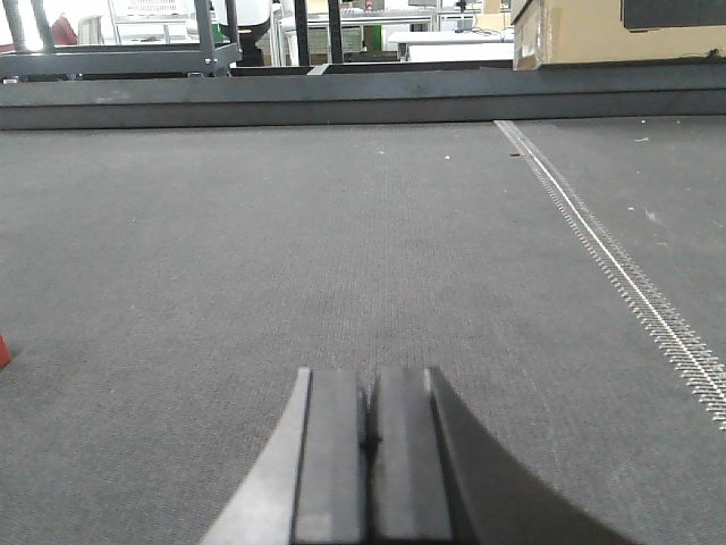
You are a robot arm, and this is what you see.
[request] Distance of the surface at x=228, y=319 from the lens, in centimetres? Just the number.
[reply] 40.0
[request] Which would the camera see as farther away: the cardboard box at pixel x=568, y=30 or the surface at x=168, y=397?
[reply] cardboard box at pixel x=568, y=30
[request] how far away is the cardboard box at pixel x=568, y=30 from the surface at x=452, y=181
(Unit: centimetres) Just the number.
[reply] 37.0
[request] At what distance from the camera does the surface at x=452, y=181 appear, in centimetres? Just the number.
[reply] 65.8
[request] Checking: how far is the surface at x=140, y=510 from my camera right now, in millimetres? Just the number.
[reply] 255
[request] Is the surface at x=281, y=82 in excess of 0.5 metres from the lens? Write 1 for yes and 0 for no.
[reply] 1
